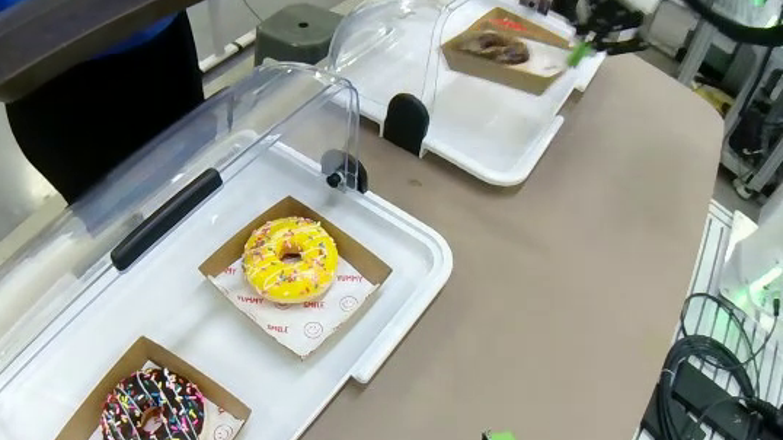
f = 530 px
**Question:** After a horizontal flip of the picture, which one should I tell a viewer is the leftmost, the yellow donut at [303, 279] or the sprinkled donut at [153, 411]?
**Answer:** the yellow donut

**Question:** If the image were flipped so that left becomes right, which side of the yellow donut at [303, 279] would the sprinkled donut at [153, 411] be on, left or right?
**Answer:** right

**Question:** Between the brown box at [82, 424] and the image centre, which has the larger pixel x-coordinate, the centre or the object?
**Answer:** the centre

